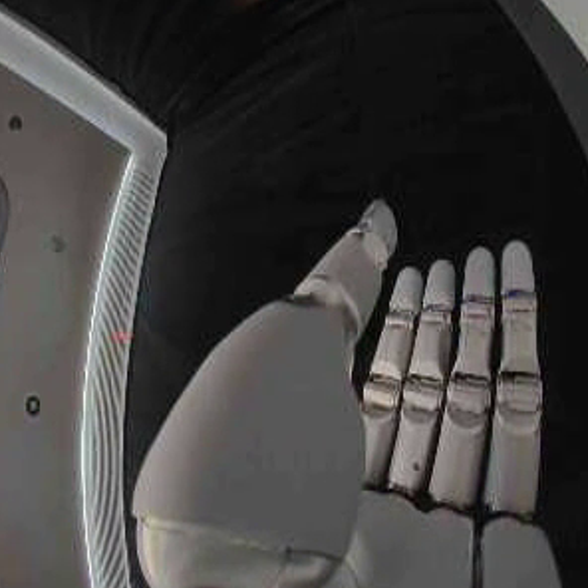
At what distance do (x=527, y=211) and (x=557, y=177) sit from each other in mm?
103

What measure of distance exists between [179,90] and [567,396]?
198.0 cm

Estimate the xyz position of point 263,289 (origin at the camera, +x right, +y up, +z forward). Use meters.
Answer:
(-0.090, 0.012, 0.780)

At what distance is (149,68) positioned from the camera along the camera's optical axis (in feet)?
4.11

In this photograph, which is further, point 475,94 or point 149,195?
point 149,195

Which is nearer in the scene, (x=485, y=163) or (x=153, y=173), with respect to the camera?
(x=485, y=163)

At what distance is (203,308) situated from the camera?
0.93 meters

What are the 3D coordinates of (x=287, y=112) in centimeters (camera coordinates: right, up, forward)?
(-3.7, 53.0, 91.2)

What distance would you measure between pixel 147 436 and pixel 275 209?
2.995 ft

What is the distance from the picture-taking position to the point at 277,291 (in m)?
0.75

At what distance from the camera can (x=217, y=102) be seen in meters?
1.27

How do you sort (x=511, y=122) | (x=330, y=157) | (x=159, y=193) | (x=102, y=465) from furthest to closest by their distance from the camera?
(x=159, y=193) > (x=102, y=465) > (x=330, y=157) > (x=511, y=122)

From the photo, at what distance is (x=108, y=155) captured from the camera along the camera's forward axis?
4.029 feet

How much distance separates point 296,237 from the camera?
0.75 m

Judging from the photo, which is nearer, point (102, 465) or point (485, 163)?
point (485, 163)

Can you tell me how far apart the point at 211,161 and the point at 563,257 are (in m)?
1.24

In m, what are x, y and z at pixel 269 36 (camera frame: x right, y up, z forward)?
(-0.147, 0.990, 1.096)

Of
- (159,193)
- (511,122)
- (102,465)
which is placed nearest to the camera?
(511,122)

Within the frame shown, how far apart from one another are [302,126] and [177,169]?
2.685 ft

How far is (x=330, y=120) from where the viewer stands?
78.0cm

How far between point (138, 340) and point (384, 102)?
1296 millimetres

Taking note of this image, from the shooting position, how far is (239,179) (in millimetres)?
974

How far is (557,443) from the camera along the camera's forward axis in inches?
11.33
